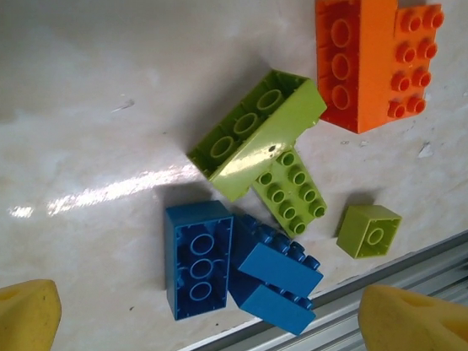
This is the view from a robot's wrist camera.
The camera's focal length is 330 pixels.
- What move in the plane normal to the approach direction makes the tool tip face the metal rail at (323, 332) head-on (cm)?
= 10.1 to the right and 17.9 down
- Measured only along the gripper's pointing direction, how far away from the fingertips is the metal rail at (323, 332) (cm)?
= 13.5
